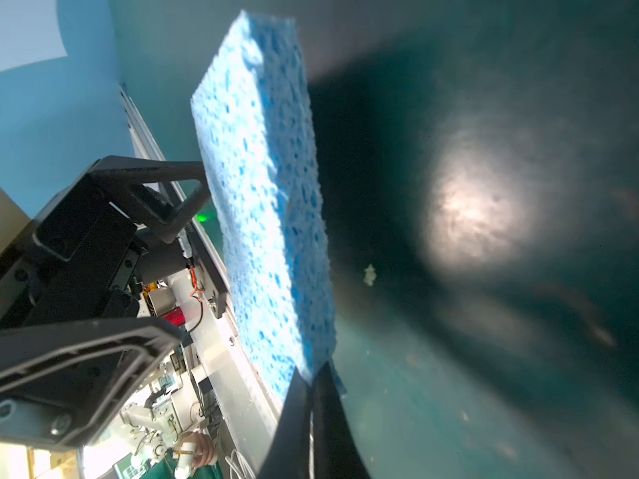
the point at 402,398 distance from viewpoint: 12 cm.
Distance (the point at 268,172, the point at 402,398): 11 cm.
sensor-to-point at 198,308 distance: 47 cm.
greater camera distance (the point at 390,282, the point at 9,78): The point at 9,78.
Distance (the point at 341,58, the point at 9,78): 55 cm.
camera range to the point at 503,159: 6 cm.
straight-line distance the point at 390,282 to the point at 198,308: 45 cm.
